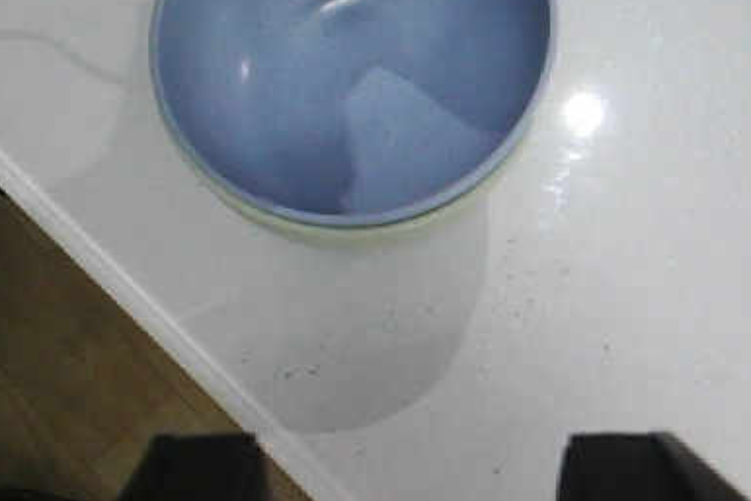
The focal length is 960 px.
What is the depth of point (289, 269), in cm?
35.9
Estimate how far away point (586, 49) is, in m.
0.400
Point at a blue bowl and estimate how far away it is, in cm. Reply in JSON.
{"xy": [348, 86], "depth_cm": 36.9}
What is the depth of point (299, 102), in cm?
36.7
